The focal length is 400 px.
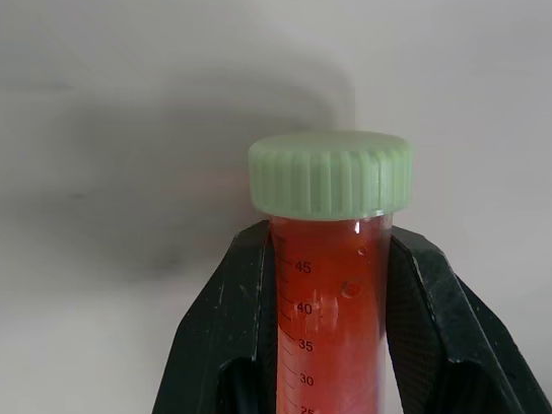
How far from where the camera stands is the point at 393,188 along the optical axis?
0.242 feet

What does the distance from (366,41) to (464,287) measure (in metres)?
0.06

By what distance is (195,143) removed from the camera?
0.09 metres

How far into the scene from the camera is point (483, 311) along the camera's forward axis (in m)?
0.07

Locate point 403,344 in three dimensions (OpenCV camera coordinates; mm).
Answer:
(24, 26, 76)

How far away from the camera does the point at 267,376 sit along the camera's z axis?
0.215 feet

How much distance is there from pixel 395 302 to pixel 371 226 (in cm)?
1.7

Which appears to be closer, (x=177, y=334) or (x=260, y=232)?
(x=177, y=334)

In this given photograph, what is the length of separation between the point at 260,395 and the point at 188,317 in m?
0.02

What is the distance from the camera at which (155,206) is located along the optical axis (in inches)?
3.72

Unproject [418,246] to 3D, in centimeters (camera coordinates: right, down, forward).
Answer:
(2.9, 0.8, 7.9)

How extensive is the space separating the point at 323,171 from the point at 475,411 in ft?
0.14

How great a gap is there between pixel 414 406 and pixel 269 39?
0.263ft

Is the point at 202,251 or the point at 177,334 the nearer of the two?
the point at 177,334

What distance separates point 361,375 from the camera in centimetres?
8.8

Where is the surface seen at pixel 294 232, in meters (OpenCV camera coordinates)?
(0.004, 0.005, 0.080)

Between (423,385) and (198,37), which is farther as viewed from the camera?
(198,37)

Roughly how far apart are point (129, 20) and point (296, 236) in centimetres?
5.7

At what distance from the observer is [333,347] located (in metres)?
0.08

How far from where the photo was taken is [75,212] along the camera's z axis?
0.09m

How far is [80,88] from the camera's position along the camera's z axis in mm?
85
